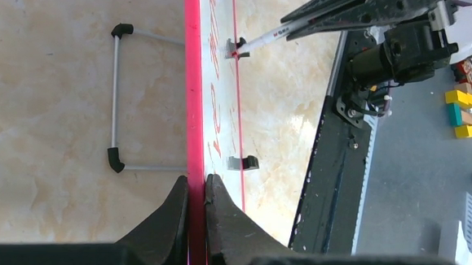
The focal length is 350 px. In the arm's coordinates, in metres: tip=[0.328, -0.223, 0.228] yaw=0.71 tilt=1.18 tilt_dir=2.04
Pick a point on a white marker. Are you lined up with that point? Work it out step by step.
White marker: at (293, 26)
Spot straight below the gripper: (84, 206)
Error right in the image ≈ 0.142 m
Error up in the image ≈ 0.161 m
Image right, in the arm's axes = (cos(yaw), sin(yaw)) = (cos(0.71), sin(0.71)) = (0.758, 0.652)
Image up, in the arm's axes = (-sin(yaw), cos(yaw)) = (-0.652, 0.758)
Move = error right × image right + error up × image up = 0.142 × (0.758, 0.652) + 0.161 × (-0.652, 0.758) = (0.003, 0.215) m
New position = tip + move = (0.328, -0.223) + (0.003, 0.215) = (0.331, -0.008) m
Distance to move = √(0.003² + 0.215²) = 0.215 m
Lined up (within 0.02 m)? 0.215 ≥ 0.02, so no
